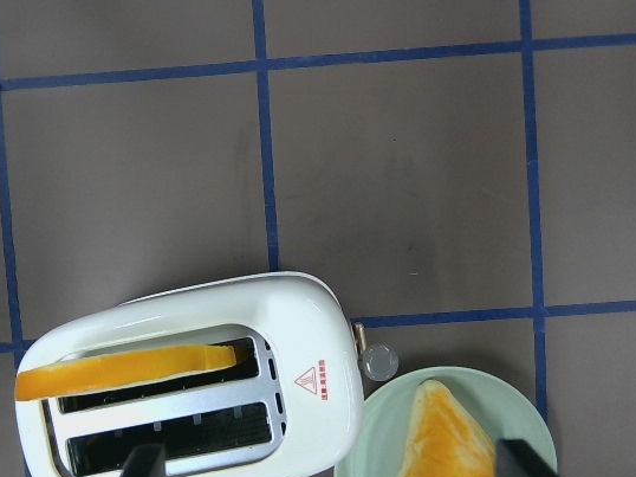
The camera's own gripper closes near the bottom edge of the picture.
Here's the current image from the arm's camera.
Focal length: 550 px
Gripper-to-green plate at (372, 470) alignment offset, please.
Right by 68 mm, down by 176 mm
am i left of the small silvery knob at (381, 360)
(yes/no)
Yes
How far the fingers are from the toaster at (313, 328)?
~184 mm
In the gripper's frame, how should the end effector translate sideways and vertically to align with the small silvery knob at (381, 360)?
Right by 49 mm, down by 28 mm
